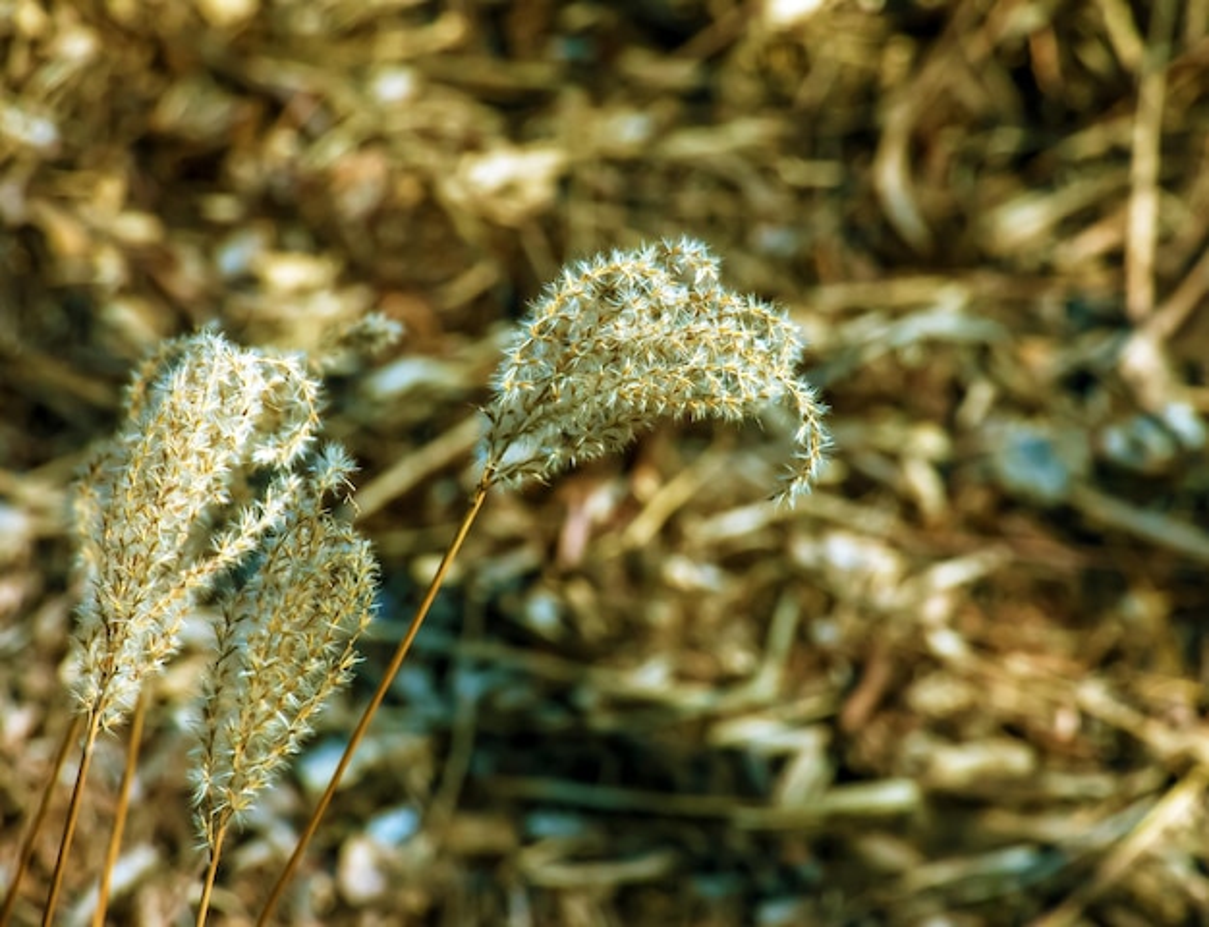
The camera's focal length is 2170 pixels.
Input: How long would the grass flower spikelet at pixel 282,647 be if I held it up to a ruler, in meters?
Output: Roughly 0.193 m.
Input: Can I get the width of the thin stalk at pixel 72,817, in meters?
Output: Roughly 0.005 m.
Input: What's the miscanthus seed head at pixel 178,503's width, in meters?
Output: Roughly 0.086 m.
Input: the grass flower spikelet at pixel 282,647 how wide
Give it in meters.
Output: Roughly 0.066 m.
